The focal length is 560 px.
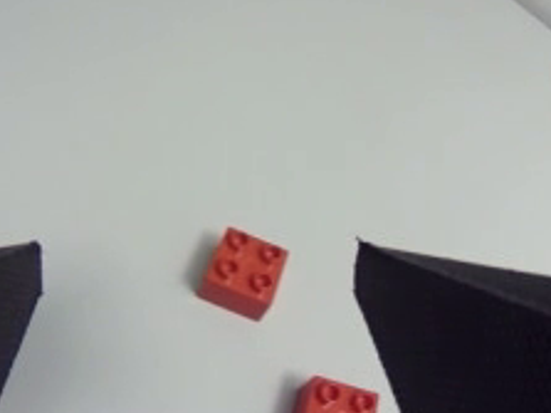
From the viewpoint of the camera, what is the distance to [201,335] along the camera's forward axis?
0.246 m

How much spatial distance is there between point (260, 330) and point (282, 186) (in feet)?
0.289

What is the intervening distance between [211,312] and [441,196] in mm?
171

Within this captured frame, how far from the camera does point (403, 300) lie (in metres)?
0.099

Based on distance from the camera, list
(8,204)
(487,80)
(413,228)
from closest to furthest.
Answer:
(8,204)
(413,228)
(487,80)

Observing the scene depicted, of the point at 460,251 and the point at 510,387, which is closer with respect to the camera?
the point at 510,387

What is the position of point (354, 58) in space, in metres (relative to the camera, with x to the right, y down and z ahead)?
(0.061, -0.109, 0.410)

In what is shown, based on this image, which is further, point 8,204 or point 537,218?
point 537,218

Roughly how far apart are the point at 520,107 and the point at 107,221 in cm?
35.4

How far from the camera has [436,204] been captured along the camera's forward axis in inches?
13.49

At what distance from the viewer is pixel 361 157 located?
34.7cm

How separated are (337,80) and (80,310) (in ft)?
0.786

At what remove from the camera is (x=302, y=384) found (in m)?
0.247

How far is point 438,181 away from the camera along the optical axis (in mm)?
356

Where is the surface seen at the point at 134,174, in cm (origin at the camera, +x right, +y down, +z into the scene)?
(-7.3, -1.6, 28.6)

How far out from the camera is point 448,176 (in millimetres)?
362

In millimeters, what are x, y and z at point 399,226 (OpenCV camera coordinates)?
(72, 13, 323)

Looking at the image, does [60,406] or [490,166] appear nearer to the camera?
[60,406]

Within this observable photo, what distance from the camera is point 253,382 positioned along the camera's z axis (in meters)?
0.240

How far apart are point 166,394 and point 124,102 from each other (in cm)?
17.0

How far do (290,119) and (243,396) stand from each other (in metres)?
0.178

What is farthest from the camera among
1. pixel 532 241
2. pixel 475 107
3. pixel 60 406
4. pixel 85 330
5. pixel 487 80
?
pixel 487 80

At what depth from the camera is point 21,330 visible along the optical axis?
0.105 meters
